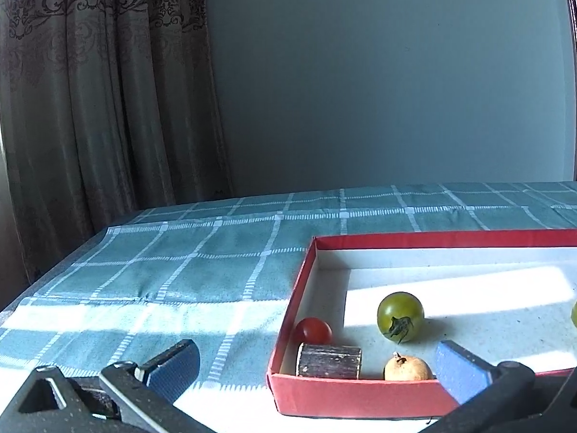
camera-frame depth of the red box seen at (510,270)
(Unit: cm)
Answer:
Close to 30.7 centimetres.
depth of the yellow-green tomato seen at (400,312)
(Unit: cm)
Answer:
Close to 22.5 centimetres.
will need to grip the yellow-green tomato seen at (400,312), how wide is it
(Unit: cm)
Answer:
3.2 centimetres
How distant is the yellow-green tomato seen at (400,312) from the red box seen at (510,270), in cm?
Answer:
That's roughly 15.5 centimetres.
